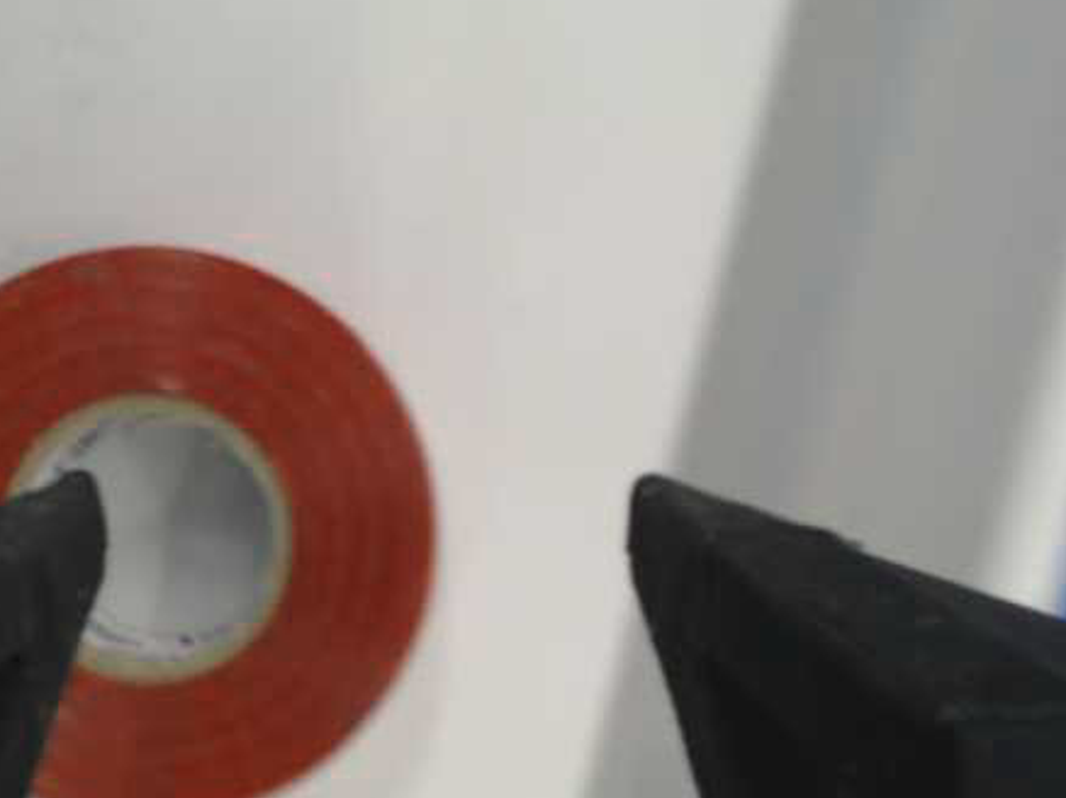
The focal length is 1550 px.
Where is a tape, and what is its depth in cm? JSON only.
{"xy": [113, 358], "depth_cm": 20.2}
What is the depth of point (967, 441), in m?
0.184
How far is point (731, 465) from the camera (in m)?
0.218
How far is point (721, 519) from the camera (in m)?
0.141
